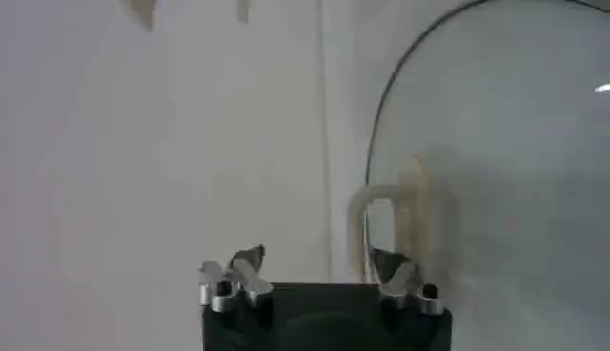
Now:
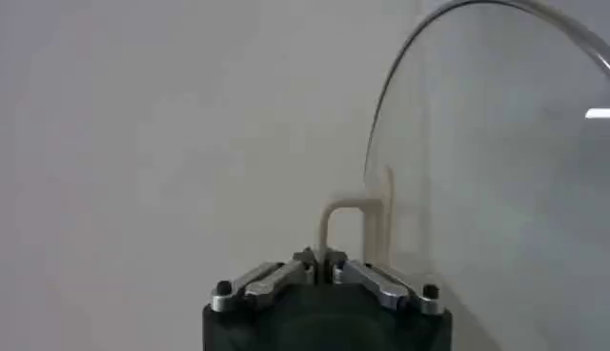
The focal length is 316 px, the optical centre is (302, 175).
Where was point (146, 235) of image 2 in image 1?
out of view
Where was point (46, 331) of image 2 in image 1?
out of view
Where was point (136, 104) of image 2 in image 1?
out of view
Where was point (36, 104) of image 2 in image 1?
out of view
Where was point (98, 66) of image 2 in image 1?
out of view
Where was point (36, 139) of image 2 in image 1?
out of view
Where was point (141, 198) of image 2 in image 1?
out of view
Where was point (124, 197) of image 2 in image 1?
out of view
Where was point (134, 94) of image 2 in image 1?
out of view
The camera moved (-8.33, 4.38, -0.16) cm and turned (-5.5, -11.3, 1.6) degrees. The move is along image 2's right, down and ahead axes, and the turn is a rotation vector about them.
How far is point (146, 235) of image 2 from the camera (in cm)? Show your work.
Match in image 1: out of view, so can't triangulate
Depth: about 49.2 cm
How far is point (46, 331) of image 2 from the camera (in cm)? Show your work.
Match in image 1: out of view, so can't triangulate
Depth: about 52.2 cm
